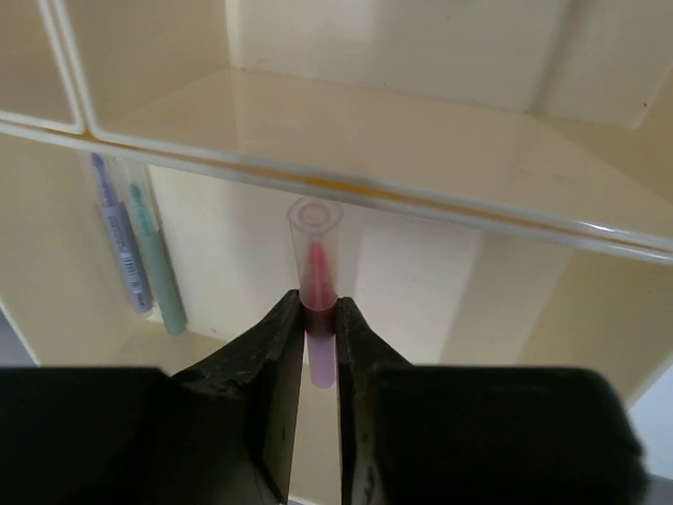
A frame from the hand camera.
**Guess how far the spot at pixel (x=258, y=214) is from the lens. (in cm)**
Approx. 19.2 cm.

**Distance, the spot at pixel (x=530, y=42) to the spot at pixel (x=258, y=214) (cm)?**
Approx. 12.5 cm.

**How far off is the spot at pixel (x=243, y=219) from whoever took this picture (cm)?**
Approx. 19.6 cm.

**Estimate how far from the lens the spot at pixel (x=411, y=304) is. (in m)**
Approx. 0.198 m.

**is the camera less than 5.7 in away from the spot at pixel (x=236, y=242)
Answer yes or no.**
No.

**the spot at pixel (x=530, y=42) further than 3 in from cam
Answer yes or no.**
Yes.

